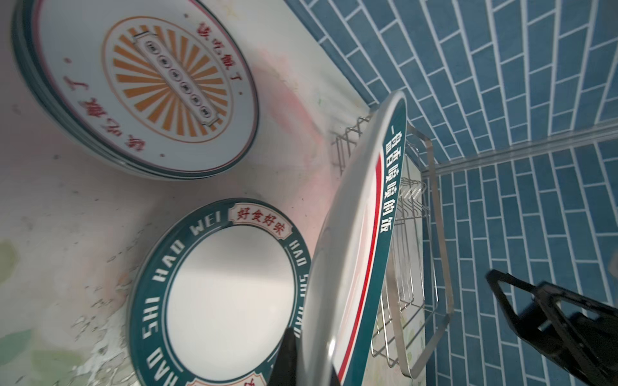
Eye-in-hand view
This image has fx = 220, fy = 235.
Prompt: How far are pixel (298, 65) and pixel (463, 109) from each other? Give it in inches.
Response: Around 19.3 in.

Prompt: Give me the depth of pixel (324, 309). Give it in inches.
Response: That's 3.0 in.

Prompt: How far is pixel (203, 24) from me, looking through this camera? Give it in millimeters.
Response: Around 232 mm.

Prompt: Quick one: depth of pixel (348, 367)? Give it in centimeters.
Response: Somewhere near 15.2 cm.

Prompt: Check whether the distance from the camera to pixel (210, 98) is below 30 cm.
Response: Yep

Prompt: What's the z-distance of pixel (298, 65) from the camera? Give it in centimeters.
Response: That's 39.3 cm.

